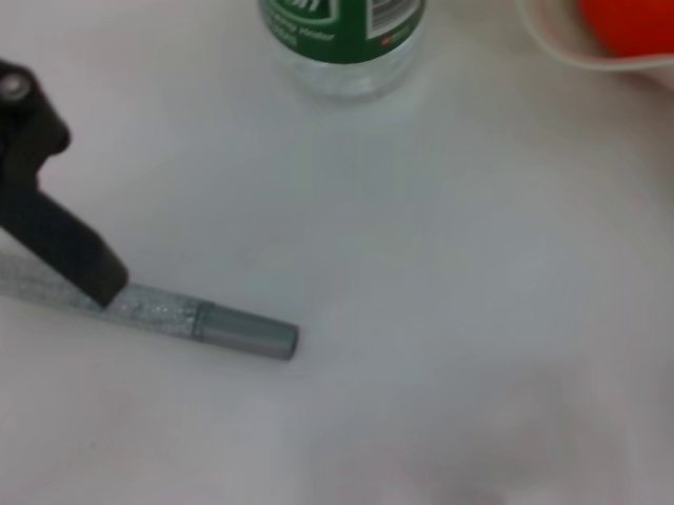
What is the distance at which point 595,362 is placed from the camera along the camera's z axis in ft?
0.70

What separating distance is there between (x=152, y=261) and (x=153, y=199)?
0.02 meters

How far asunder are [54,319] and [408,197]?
13.1cm

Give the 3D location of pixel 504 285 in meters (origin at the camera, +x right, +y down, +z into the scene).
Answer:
(0.055, 0.011, 0.221)

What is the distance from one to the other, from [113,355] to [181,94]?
101mm

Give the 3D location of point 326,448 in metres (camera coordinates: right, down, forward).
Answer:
(-0.006, 0.063, 0.208)

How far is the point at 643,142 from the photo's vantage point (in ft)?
0.77

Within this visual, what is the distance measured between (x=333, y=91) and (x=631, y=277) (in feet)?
0.41

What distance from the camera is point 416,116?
0.24 meters

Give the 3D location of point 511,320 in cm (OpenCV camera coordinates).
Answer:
(5.7, 2.3, 21.7)

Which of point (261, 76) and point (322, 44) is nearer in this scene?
point (322, 44)

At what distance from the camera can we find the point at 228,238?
0.23m

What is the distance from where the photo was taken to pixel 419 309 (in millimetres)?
219

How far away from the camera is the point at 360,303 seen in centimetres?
22.1

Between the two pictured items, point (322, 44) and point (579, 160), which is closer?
point (322, 44)

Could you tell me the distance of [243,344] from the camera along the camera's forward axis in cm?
20.7

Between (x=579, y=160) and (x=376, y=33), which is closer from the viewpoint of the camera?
(x=376, y=33)

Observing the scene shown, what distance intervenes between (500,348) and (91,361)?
0.453 ft

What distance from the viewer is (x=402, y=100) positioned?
0.797ft

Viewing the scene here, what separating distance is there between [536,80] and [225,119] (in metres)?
0.12

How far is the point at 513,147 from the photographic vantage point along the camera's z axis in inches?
9.29
